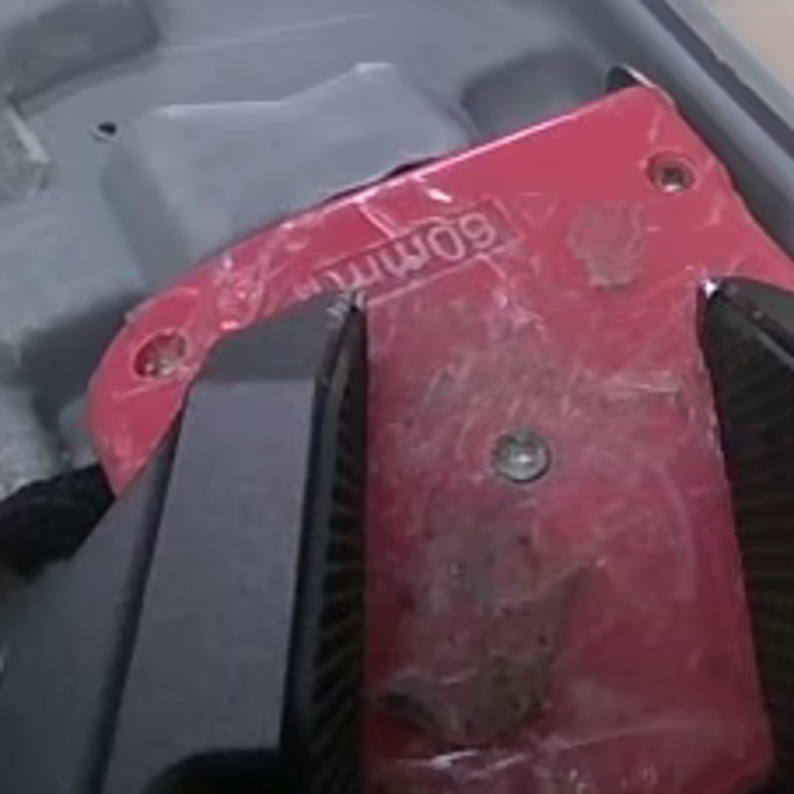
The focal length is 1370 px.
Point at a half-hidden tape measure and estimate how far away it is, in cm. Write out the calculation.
Location: (515, 393)
Opposite edges: (329, 203), (755, 788)
Size in the image = √((755 − 329)² + (788 − 203)²) = 724 px
Physical size ≈ 5.5 cm
Distance = focal length × physical size / size in the image = 1370 × 5.5 / 724 = 10.4 cm
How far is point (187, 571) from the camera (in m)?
0.07
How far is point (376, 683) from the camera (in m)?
0.09
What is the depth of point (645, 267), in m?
0.11
